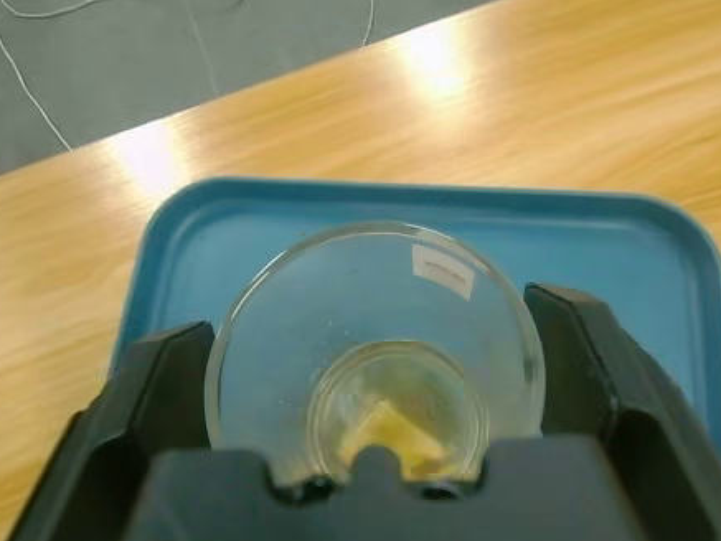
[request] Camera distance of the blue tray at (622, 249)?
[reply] Approximately 20.9 cm.
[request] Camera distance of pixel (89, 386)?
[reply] Approximately 20.6 cm.
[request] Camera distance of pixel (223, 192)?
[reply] Approximately 23.2 cm.
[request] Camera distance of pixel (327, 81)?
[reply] Approximately 26.5 cm.
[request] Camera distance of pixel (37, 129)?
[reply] Approximately 128.7 cm.
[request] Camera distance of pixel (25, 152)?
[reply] Approximately 125.9 cm.
